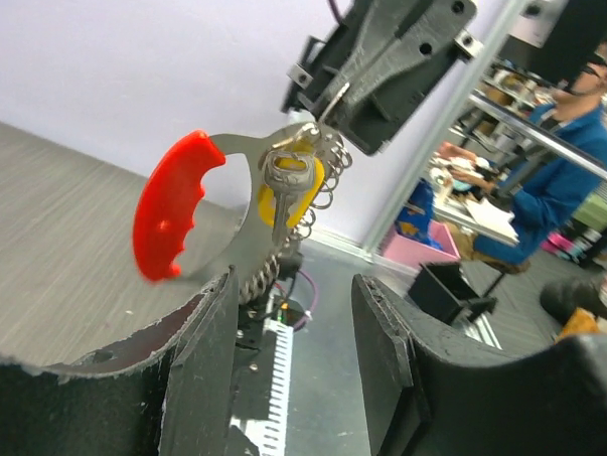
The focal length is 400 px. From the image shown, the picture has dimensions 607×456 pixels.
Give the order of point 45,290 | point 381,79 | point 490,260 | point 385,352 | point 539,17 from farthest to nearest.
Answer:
1. point 490,260
2. point 539,17
3. point 45,290
4. point 381,79
5. point 385,352

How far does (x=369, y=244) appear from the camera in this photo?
921mm

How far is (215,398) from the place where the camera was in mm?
104

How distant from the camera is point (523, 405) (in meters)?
0.042

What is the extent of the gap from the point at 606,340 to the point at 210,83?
0.796m

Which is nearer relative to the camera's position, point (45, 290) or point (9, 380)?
point (9, 380)

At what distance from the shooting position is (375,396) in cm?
10.3

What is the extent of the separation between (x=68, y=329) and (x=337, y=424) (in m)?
0.357

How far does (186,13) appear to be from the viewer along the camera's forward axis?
0.693 meters

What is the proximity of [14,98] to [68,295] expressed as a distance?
1.658ft

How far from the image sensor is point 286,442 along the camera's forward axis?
18.25 inches

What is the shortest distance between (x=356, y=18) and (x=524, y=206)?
134.6cm

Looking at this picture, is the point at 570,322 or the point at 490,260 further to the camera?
the point at 570,322

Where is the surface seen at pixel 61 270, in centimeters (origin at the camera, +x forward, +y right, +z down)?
(54.1, -33.2, 5.8)

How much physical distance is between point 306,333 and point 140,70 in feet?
1.869

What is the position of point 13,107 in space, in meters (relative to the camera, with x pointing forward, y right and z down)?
(0.785, -0.575, -0.240)

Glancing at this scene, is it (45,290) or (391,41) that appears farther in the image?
(45,290)

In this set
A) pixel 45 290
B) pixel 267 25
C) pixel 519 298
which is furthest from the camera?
pixel 519 298

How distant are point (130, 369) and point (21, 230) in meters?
0.639

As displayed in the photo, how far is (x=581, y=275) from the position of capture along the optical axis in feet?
13.554

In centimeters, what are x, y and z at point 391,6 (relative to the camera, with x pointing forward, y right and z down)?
(21.3, 4.7, -11.9)

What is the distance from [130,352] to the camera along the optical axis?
0.075m

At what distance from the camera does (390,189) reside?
86.4 centimetres
